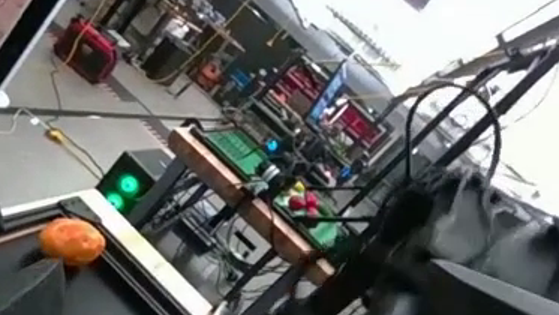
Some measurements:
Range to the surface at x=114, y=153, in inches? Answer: I'd estimate 137.6 inches.
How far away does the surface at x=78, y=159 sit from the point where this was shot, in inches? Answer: Roughly 118.1 inches.
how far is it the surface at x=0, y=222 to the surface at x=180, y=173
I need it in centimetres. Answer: The distance is about 127.3 centimetres.
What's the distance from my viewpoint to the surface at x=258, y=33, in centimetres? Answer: Looks like 551.2 centimetres.
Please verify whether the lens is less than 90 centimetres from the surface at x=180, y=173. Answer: no
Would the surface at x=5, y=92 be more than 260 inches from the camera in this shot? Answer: no
